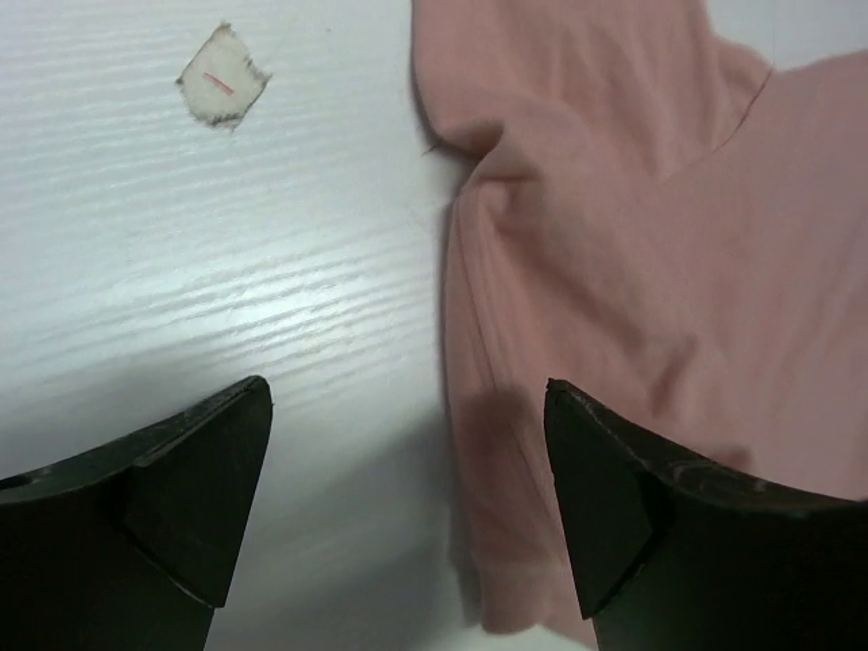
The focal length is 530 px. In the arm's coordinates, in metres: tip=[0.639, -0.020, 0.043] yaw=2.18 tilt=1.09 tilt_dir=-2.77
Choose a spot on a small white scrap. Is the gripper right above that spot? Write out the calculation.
Small white scrap: at (221, 82)
Spot straight below the gripper: (380, 392)
Offset right in the picture: about -0.053 m
Offset up in the picture: about 0.090 m
Picture right, in the arm's axes = (cos(yaw), sin(yaw)) = (cos(2.18), sin(2.18)) = (-0.572, 0.820)
Picture up, in the arm's axes = (-sin(yaw), cos(yaw)) = (-0.820, -0.572)
Move = offset right * picture right + offset up * picture up = -0.053 * (-0.572, 0.820) + 0.090 * (-0.820, -0.572) = (-0.043, -0.095) m
Goal = tip + move = (0.639, -0.020) + (-0.043, -0.095) = (0.596, -0.115) m
Length of the move = sqrt((-0.043)^2 + (-0.095)^2) = 0.104 m
Lined up (within 0.02 m)? 0.104 >= 0.02, so no
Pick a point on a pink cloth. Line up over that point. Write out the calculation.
Pink cloth: at (667, 227)
Spot straight below the gripper: (380, 392)
Offset right in the picture: about 0.126 m
Offset up in the picture: about 0.072 m
Picture right, in the arm's axes = (cos(yaw), sin(yaw)) = (cos(2.18), sin(2.18)) = (-0.572, 0.820)
Picture up, in the arm's axes = (-sin(yaw), cos(yaw)) = (-0.820, -0.572)
Move = offset right * picture right + offset up * picture up = 0.126 * (-0.572, 0.820) + 0.072 * (-0.820, -0.572) = (-0.131, 0.062) m
Goal = tip + move = (0.639, -0.020) + (-0.131, 0.062) = (0.508, 0.042) m
Length of the move = sqrt((-0.131)^2 + 0.062^2) = 0.145 m
Lined up before the move (within 0.02 m)? 0.145 >= 0.02, so no
